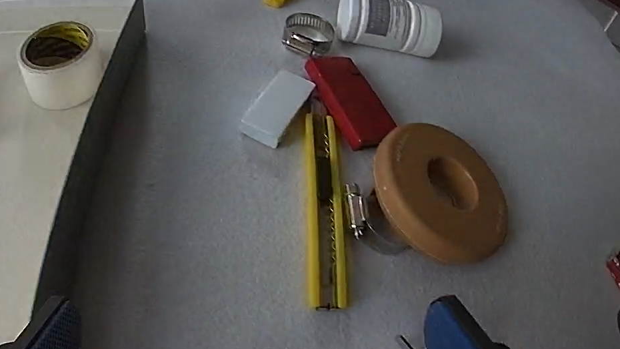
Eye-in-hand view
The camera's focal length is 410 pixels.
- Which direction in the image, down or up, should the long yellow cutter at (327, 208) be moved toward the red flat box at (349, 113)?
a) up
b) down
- a) up
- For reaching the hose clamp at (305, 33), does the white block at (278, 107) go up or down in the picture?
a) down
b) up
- b) up
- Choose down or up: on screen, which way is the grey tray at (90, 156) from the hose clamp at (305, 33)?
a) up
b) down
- b) down
